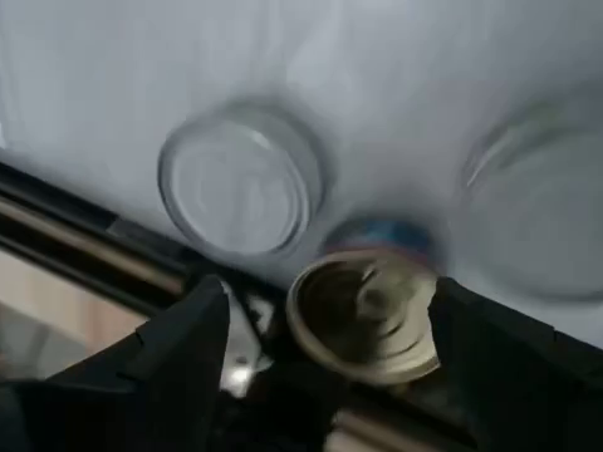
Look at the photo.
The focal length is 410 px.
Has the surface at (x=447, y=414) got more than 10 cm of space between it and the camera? yes
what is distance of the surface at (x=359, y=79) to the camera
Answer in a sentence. The estimated depth of the surface at (x=359, y=79) from the camera is 19.4 cm.
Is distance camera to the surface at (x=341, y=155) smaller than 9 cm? no
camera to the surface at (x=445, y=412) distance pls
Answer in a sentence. The distance from the camera to the surface at (x=445, y=412) is 26.7 cm.
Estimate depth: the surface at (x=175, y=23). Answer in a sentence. In this image, the depth of the surface at (x=175, y=23) is roughly 20.6 cm.
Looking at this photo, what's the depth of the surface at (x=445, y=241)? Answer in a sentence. In camera coordinates, the surface at (x=445, y=241) has a depth of 22.2 cm.
